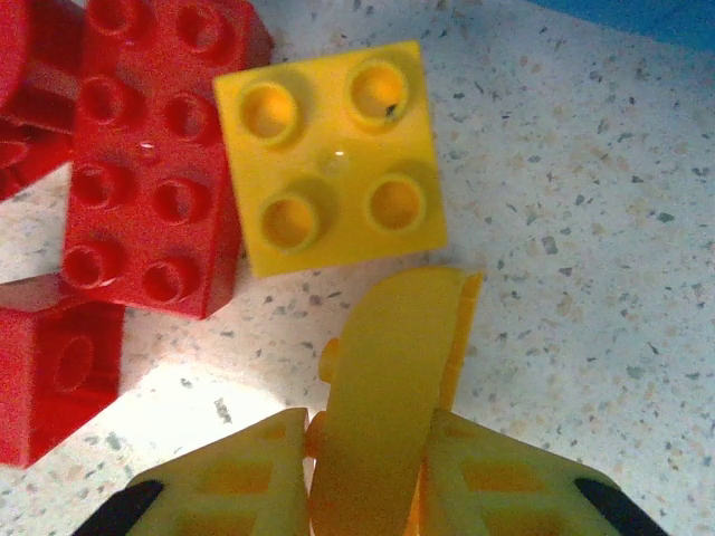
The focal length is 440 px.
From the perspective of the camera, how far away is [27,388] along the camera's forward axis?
0.267 feet

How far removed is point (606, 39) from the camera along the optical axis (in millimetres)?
99

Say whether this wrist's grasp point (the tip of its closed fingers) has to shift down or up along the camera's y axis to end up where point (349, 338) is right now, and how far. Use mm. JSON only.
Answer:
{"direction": "up", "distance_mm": 23}

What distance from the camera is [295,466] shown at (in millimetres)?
67

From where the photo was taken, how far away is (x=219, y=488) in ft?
0.226

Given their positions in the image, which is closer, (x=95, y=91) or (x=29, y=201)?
(x=95, y=91)

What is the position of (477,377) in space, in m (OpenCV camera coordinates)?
(0.030, 0.027, 0.111)

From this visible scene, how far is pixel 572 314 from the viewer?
0.356 ft

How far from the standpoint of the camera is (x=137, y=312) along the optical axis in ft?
0.362

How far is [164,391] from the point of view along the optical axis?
0.372 feet

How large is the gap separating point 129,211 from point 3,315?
29 mm

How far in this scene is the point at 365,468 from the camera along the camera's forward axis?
0.255 feet

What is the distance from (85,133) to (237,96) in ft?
0.133

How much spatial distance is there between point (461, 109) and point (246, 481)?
8.9 centimetres

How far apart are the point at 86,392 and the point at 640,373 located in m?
0.136

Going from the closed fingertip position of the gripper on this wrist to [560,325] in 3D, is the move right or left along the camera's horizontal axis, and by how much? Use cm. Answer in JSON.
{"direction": "right", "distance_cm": 4.9}

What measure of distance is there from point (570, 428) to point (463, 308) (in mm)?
46

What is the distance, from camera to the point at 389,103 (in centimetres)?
6.5

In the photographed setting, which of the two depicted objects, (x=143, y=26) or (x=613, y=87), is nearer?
(x=143, y=26)

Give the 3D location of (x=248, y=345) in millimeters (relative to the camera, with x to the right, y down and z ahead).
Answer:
(-28, 19, 111)

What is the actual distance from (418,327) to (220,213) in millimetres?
46

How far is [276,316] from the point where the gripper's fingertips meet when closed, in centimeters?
3.6

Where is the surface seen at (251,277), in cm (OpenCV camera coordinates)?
(-2.7, 0.1, 10.8)

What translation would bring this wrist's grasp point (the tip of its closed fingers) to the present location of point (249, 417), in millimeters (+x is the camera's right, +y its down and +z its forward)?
(-30, 3, 21)

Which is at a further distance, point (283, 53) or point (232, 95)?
point (283, 53)
